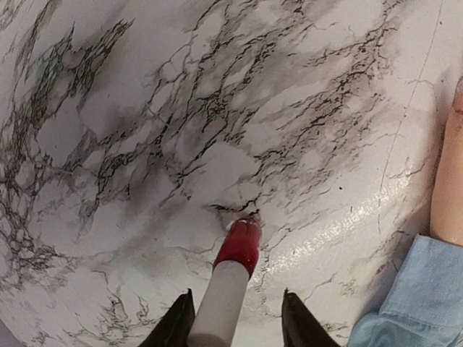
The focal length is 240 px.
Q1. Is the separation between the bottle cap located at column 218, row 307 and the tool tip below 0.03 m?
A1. yep

